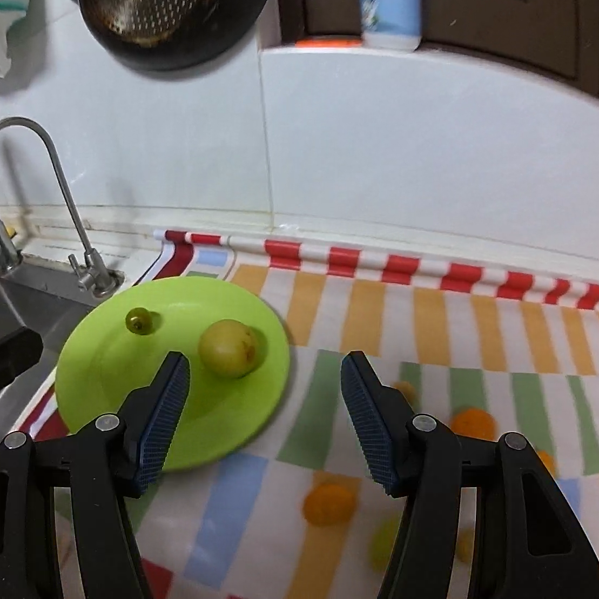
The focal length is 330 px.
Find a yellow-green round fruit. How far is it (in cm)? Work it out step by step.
Position in the image: (229, 348)
Edge pixels: (220, 320), (237, 379)
Span in the image = √((237 − 220)² + (379 − 320)²) = 61 px
Real span ≈ 5.0 cm
Distance from the camera = focal length × real span ÷ span in the image = 330 × 5.0 ÷ 61 = 27.0 cm
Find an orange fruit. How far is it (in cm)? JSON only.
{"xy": [328, 503], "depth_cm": 16.8}
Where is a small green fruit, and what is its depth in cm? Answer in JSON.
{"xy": [140, 320], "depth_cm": 30.6}
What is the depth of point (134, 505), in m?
0.18
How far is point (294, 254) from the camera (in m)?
0.38
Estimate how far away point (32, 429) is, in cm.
22.9
